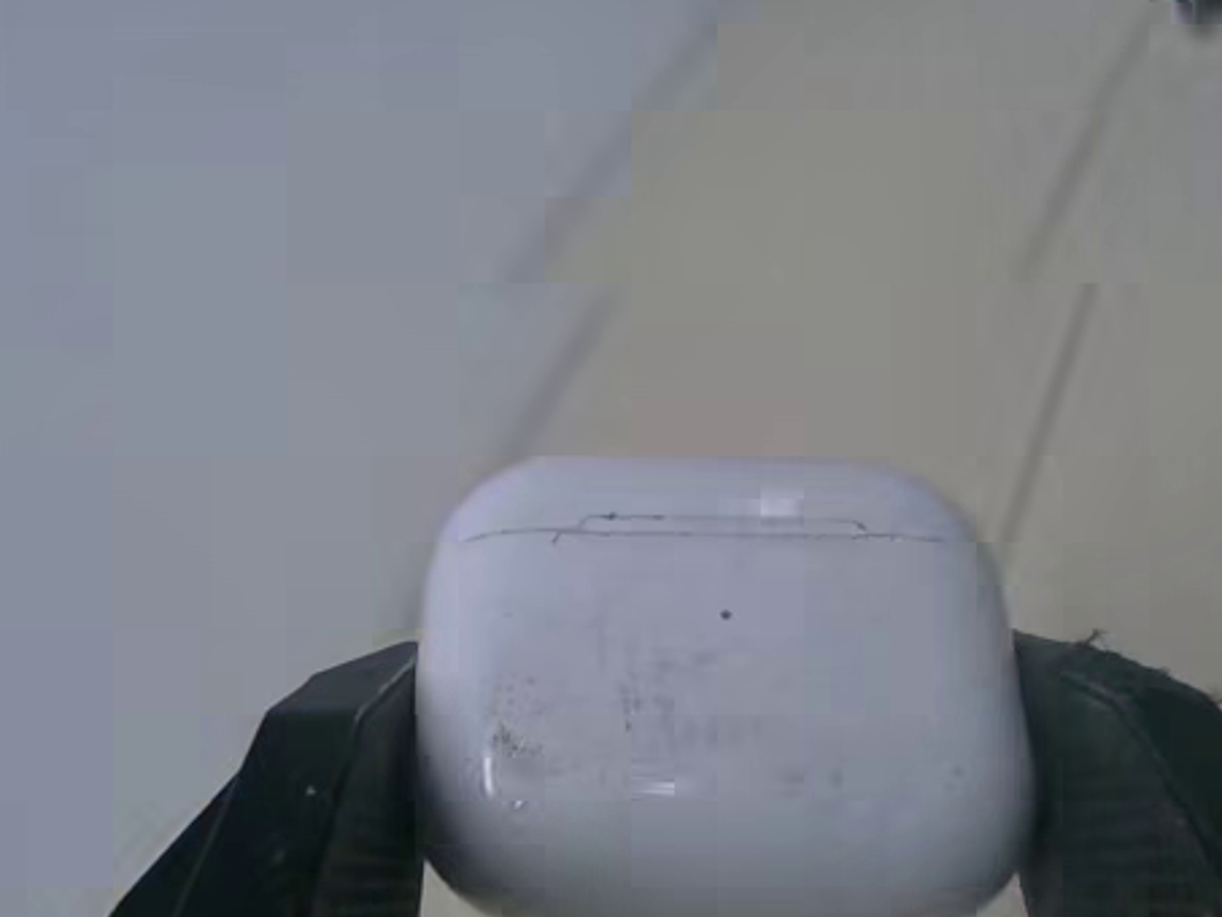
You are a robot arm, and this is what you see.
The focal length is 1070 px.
What would a ruler say the lid is, lengthwise?
Answer: 43 mm
What distance separates the lid from the white earbud case?
Answer: 20 mm
